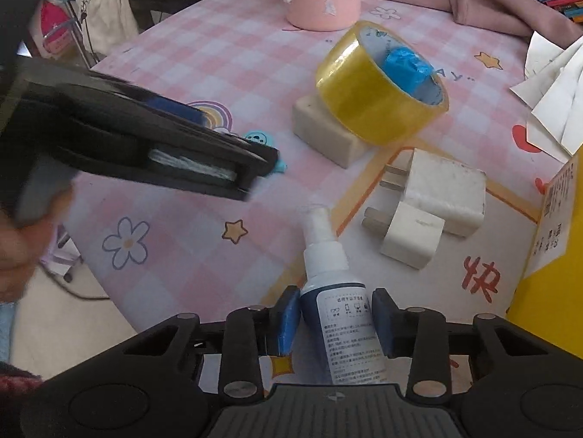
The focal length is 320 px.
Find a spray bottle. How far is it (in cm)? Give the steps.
Location: (341, 312)
Edge pixels: (302, 308), (366, 290)
Size in pixels = √((366 − 302)² + (308 − 290)²) = 66 px
True size ≈ 2.7 cm
Depth = focal length × true size / size in pixels = 320 × 2.7 / 66 = 13.1 cm
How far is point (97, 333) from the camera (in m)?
0.758
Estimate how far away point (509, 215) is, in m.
0.208
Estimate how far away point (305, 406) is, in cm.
5.2
